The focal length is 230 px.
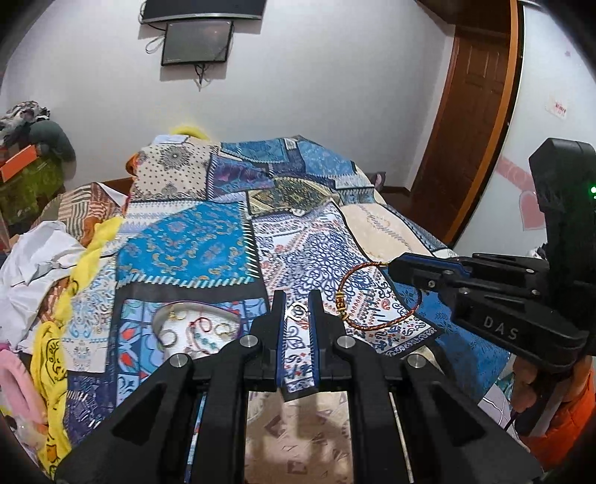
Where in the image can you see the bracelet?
(376,298)

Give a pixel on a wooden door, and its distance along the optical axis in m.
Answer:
(469, 123), 1.321 m

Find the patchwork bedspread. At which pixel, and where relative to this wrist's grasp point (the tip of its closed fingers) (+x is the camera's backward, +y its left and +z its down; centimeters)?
(209, 245), offset (-21.3, 14.1, -2.6)

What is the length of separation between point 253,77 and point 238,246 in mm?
1331

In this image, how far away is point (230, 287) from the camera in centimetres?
29.8

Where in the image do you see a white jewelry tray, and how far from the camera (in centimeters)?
(163, 317), 21.3 centimeters

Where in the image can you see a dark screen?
(196,40)

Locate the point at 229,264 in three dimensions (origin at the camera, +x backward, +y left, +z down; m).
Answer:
(-0.326, 0.102, 0.035)

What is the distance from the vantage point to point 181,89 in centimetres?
104.2

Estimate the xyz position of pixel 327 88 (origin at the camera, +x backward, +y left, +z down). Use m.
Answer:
(-1.361, -0.205, -1.077)

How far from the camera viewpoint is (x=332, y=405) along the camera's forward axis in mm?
148

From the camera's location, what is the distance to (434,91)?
1.583 m

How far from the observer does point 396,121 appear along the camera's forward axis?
1.707 metres

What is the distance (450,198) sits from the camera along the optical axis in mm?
1643

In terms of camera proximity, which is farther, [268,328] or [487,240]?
[487,240]

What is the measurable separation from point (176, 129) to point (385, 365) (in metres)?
1.578

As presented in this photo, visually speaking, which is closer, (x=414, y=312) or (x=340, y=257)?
(x=414, y=312)

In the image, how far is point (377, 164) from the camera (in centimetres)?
197.0

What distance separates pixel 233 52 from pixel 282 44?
317 mm

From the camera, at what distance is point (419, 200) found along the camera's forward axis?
206.5 cm

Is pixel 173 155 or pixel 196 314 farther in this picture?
pixel 173 155

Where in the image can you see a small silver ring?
(297, 311)

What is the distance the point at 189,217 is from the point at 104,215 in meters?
0.643
